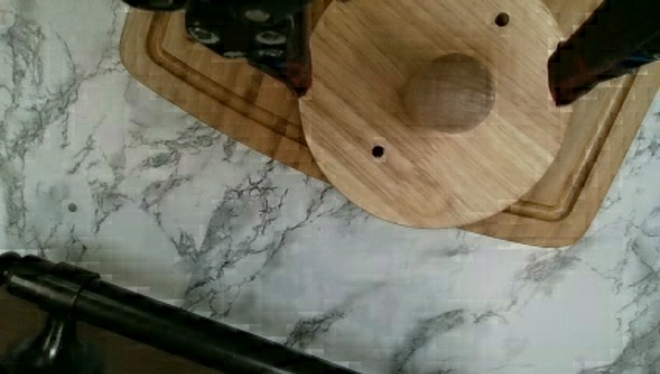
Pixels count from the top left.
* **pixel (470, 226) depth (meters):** 0.286
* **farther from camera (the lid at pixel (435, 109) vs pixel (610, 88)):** pixel (610, 88)
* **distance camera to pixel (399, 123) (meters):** 0.241
